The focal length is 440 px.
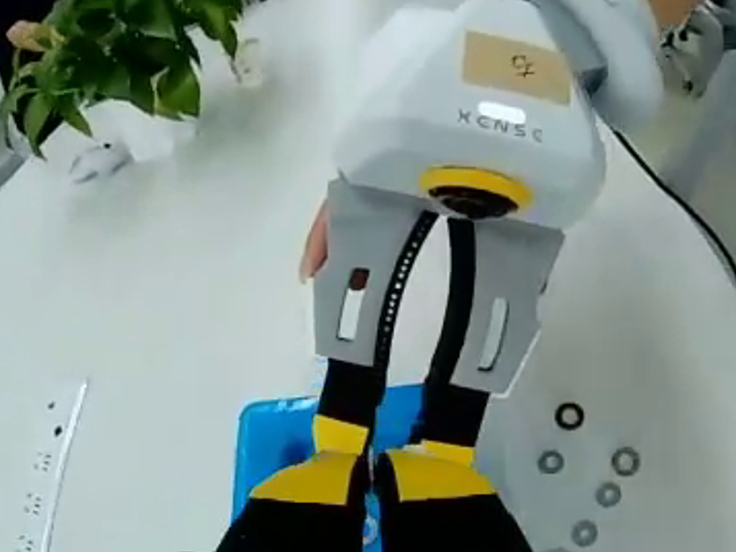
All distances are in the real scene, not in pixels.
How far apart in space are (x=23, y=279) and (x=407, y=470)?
61.4cm

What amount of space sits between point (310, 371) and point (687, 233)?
34.7cm

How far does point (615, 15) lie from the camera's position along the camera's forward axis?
0.08 m

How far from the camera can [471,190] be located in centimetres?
9.7

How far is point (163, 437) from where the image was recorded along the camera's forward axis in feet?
0.94

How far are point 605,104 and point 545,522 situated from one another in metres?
0.22

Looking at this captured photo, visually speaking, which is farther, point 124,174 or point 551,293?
point 124,174

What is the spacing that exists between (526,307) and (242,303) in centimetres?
27.3

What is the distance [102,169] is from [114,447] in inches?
20.14

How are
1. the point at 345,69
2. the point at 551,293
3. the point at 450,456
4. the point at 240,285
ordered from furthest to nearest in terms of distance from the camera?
the point at 345,69 > the point at 240,285 > the point at 551,293 > the point at 450,456

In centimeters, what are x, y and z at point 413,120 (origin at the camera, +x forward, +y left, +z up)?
(8.5, -0.9, 3.2)

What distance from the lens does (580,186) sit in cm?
8.9

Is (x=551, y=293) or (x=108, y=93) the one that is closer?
(x=551, y=293)

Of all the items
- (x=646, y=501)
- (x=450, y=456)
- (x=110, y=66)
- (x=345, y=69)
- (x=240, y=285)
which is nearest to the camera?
(x=450, y=456)

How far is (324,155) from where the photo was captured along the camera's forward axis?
0.50m

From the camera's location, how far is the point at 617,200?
361mm

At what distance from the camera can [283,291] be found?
1.195 ft

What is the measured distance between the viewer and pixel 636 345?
264 millimetres

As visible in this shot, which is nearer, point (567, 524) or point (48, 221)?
point (567, 524)

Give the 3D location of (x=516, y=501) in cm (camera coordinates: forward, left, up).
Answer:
(21.8, -8.5, -13.1)

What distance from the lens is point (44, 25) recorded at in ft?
1.48

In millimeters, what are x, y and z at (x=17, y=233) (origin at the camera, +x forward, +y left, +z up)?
(569, 604, 65)

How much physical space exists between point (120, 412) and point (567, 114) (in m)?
0.36
